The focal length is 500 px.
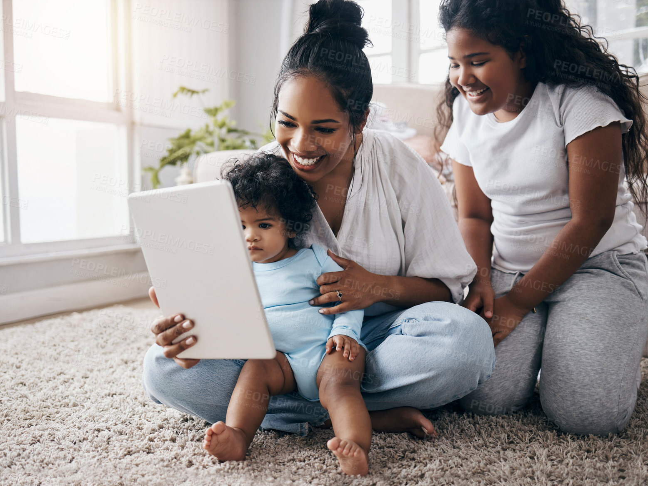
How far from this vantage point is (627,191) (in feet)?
4.14

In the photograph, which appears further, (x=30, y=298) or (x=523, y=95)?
(x=30, y=298)

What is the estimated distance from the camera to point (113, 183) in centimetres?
268

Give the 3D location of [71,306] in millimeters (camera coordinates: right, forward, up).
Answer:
(-1150, 2288, -287)

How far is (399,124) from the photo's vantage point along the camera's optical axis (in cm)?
225

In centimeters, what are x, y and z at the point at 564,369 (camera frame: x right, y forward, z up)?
(51, 106, -27)

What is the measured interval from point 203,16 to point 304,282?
8.95ft

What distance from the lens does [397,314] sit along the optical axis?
3.64ft

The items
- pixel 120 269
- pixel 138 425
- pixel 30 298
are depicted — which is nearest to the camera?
pixel 138 425

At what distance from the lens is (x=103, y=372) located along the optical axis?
4.63 ft

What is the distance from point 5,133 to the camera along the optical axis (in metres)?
2.11

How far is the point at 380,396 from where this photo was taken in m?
0.99

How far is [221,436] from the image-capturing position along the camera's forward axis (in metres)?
0.82

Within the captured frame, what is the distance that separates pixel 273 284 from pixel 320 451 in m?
0.34

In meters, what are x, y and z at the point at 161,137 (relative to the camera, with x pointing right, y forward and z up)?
(-0.92, 2.84, 0.60)

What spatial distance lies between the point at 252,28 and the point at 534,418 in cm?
320

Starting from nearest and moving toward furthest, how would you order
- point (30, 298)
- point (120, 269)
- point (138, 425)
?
point (138, 425), point (30, 298), point (120, 269)

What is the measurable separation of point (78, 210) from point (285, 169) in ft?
6.16

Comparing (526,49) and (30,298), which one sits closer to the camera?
(526,49)

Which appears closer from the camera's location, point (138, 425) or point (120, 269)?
point (138, 425)

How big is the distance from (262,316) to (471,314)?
44 cm

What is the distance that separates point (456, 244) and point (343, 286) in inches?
11.4

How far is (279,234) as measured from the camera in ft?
3.48
